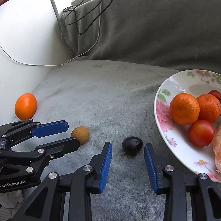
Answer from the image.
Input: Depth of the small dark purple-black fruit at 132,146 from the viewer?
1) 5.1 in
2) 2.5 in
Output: 1
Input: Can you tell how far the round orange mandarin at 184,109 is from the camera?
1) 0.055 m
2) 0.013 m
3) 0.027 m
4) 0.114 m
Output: 4
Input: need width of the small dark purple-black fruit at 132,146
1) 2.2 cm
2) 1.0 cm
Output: 1
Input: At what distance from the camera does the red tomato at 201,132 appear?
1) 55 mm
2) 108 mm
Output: 2
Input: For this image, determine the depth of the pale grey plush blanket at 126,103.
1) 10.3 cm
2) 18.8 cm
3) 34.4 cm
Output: 2
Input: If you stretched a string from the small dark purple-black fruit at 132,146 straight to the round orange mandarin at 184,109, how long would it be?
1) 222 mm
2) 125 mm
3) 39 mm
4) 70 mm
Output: 4
